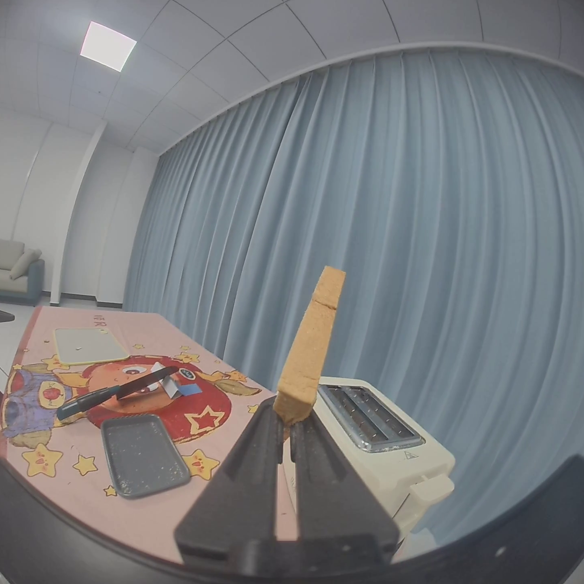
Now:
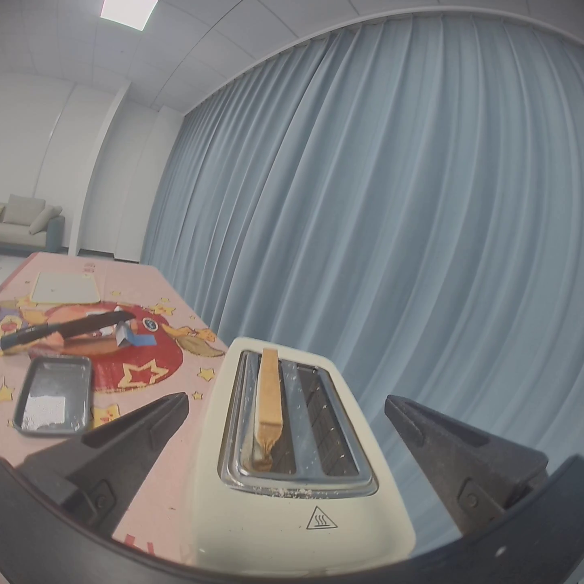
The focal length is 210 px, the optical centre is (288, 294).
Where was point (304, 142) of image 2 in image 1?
[287, 185]
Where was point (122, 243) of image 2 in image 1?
[103, 286]
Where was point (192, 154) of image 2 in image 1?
[172, 194]
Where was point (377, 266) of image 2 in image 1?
[368, 295]
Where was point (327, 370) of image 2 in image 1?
[367, 387]
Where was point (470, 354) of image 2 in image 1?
[456, 357]
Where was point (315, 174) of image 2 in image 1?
[301, 216]
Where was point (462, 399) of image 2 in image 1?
[456, 395]
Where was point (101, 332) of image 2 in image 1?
[148, 388]
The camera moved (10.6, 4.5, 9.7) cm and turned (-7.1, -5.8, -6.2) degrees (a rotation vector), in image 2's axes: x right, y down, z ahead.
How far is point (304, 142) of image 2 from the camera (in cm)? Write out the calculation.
Match in image 1: (287, 185)
Lens distortion: too large to triangulate
Estimated depth: about 105.3 cm
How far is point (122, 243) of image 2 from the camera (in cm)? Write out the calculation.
Match in image 1: (103, 286)
Lens distortion: too large to triangulate
Estimated depth: about 305.0 cm
